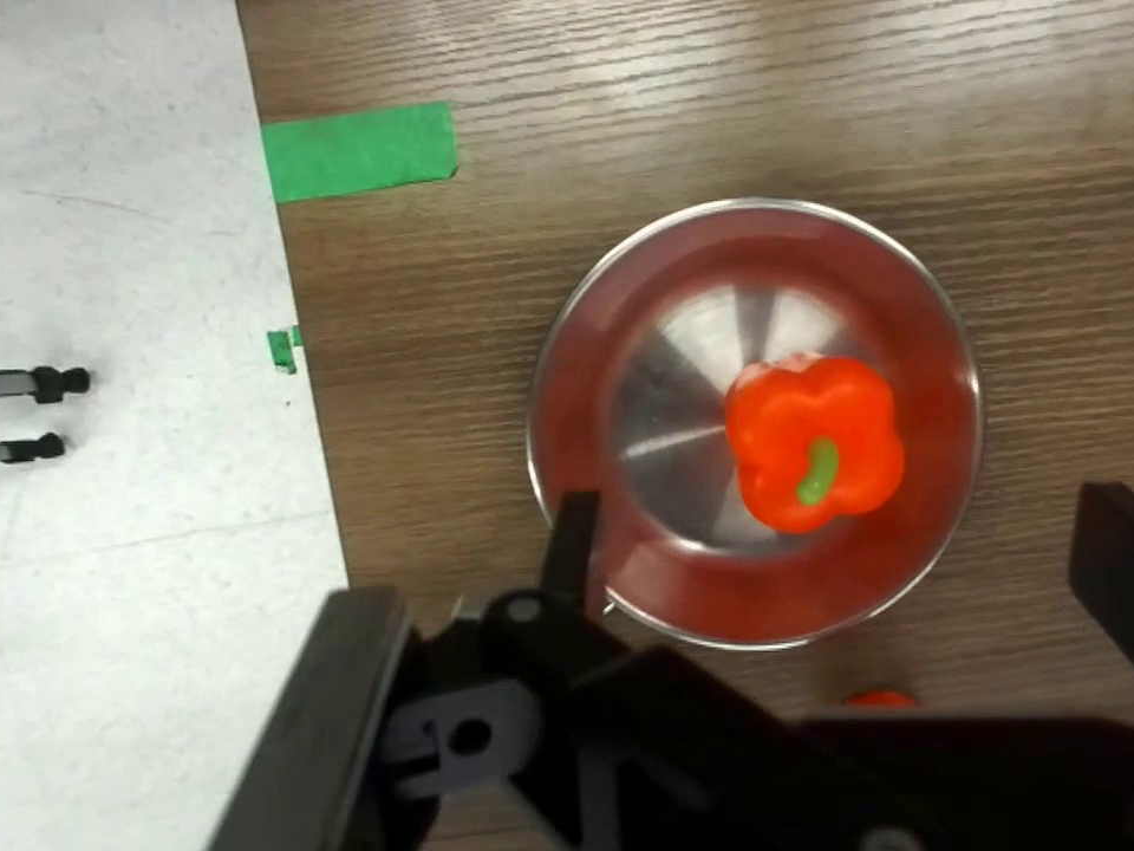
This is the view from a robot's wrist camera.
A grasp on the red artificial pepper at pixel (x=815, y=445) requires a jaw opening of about 4.4cm.
